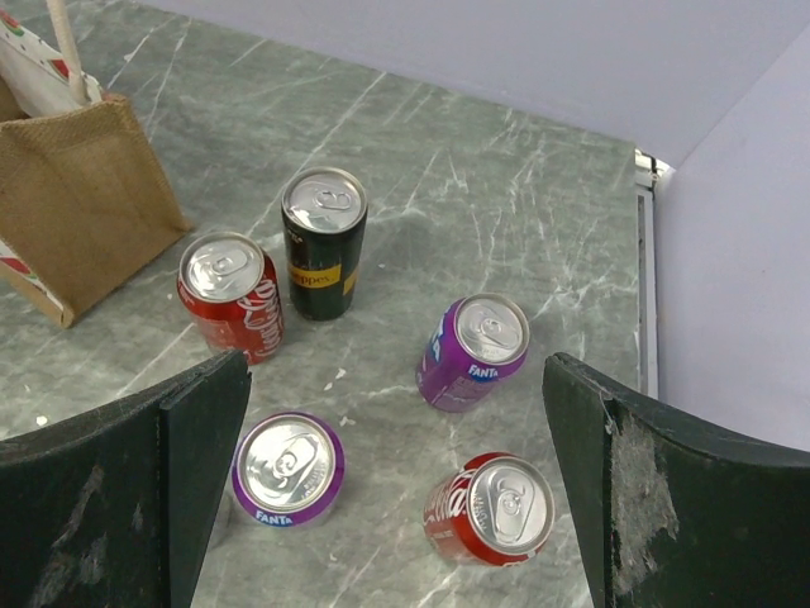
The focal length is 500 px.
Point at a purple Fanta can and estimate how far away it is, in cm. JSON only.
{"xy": [479, 341], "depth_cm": 33.6}
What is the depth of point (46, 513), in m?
0.067
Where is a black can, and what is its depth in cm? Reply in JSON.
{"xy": [324, 208], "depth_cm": 32.5}
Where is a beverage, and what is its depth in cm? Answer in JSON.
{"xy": [287, 471], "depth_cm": 27.8}
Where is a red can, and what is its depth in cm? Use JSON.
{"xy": [225, 278], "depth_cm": 32.6}
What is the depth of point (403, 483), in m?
0.395
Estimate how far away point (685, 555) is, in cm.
7.3
